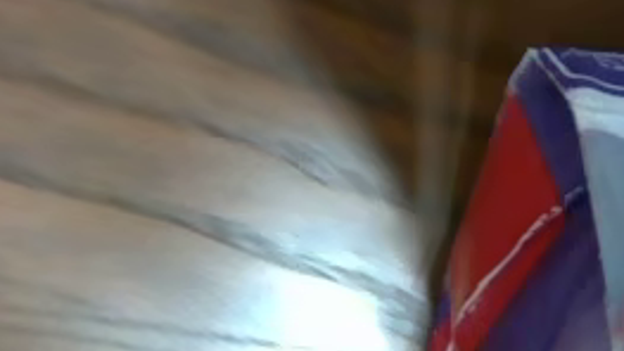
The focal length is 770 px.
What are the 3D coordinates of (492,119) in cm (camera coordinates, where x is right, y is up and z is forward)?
(2.4, 0.7, 10.3)

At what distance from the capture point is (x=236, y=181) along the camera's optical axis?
0.363 feet

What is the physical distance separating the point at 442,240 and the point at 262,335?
3.2 centimetres

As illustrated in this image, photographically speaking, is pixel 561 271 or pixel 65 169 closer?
pixel 561 271

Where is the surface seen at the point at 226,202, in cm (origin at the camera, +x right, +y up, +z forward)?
(-1.2, -0.4, 11.2)

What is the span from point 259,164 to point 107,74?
0.074ft

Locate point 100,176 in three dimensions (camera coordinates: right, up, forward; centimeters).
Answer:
(-2.9, -0.1, 11.3)

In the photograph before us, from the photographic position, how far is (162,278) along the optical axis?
0.388ft

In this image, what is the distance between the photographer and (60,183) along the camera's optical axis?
0.373 feet

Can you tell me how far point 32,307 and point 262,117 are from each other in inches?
1.90

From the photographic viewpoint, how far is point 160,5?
10.2cm

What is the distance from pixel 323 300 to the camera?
11.7 cm

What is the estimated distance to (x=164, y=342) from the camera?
12.3cm

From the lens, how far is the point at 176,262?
0.384 feet

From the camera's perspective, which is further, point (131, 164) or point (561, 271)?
point (131, 164)

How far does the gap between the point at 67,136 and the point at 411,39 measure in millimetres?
48

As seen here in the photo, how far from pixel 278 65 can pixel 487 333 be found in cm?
4.4

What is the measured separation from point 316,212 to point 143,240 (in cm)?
2.6

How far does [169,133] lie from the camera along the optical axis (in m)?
0.109

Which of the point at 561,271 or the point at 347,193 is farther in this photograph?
the point at 347,193

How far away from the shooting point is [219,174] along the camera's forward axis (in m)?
0.111
